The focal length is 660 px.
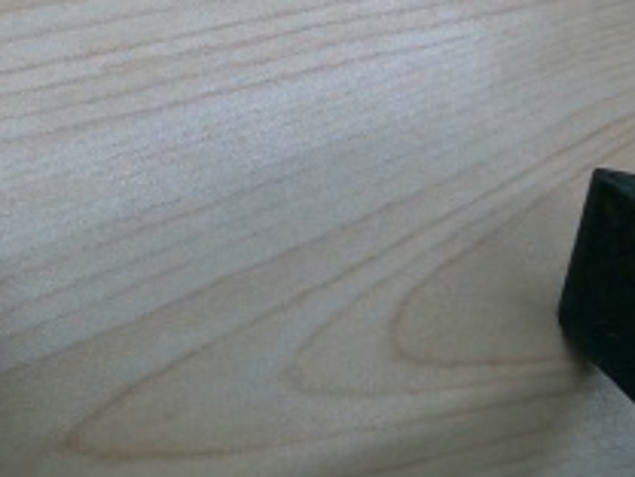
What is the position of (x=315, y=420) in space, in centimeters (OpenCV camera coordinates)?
(-0.1, 2.4, 9.1)

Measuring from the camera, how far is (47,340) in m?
0.088

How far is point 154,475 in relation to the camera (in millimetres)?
85

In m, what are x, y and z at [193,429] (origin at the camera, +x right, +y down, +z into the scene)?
(-0.017, 0.025, 0.088)

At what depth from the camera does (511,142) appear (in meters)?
0.113

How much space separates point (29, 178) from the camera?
0.312 feet

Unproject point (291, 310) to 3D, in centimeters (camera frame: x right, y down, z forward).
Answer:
(-0.4, 1.0, 9.6)

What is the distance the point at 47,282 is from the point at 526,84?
0.276ft

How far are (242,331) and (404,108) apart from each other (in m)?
0.046

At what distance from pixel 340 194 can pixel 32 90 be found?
0.052 meters

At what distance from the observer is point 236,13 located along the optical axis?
0.113 meters

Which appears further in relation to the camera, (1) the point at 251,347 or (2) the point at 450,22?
(2) the point at 450,22

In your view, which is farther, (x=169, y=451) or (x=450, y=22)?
(x=450, y=22)

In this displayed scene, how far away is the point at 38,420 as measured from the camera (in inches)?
3.30

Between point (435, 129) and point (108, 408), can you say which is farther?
point (435, 129)

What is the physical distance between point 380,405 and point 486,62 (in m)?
0.061

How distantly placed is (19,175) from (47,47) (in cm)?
2.4

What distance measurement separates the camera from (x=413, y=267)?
10.2cm

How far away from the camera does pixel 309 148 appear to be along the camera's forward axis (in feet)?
0.348

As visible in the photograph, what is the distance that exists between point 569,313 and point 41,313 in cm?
7.4

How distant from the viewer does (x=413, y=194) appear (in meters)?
0.106
